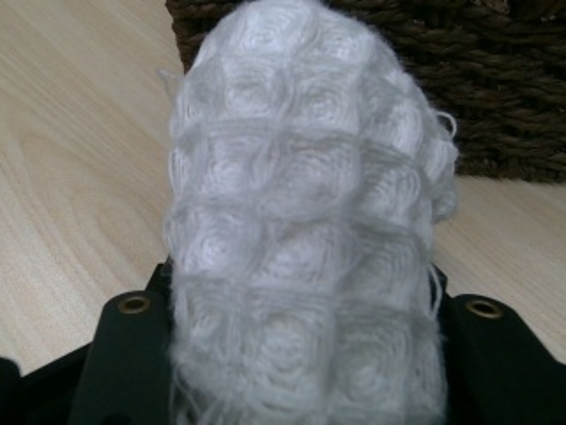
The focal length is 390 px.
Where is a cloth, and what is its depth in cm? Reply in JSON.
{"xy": [305, 160], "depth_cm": 6.8}
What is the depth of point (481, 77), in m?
0.115
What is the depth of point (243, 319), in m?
0.063
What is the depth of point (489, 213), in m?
0.141
